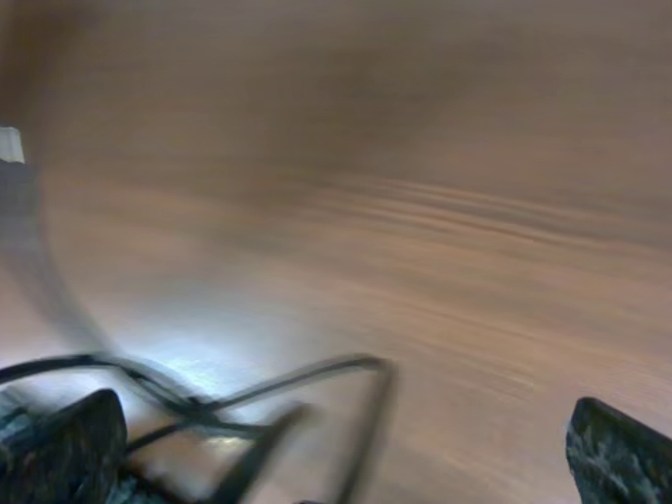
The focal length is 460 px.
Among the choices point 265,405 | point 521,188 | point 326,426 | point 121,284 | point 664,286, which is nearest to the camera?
point 664,286

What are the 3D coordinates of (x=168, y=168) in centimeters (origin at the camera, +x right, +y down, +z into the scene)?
(-20.3, -10.2, 55.9)

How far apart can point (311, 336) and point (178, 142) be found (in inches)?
11.93

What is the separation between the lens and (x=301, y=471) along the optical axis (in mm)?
409

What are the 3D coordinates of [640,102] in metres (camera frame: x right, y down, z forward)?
(0.220, -0.108, 0.318)

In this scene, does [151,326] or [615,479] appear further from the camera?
[151,326]

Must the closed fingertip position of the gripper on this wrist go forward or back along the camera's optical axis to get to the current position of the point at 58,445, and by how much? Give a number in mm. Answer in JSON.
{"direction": "back", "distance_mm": 21}

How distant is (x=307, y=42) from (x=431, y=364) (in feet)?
1.154

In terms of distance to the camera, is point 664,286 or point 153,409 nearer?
point 664,286

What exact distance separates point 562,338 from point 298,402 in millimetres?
234

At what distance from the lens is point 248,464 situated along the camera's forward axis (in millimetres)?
439

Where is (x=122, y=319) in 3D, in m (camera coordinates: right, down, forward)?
(-0.259, 0.083, 0.559)

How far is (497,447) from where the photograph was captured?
331 mm

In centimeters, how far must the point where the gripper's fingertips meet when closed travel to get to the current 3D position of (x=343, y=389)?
31.7

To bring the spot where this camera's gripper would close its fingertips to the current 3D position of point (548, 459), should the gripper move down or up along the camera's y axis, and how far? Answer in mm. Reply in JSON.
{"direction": "down", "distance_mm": 112}

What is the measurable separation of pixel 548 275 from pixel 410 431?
16.4cm

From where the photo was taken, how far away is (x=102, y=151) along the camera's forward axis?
0.634 m

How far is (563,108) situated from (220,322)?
14.80 inches

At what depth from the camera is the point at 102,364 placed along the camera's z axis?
1.857 feet

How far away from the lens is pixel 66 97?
704 mm

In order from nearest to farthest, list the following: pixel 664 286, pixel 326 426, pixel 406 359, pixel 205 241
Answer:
pixel 664 286
pixel 406 359
pixel 326 426
pixel 205 241

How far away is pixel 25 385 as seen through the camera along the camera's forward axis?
2.097 feet

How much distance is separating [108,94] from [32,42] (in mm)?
274

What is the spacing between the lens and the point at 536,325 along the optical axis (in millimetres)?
330

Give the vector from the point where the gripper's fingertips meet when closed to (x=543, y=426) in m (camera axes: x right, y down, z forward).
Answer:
(0.146, 0.090, 0.224)

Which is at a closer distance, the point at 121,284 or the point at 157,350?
the point at 157,350

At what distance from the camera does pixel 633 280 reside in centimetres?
30.4
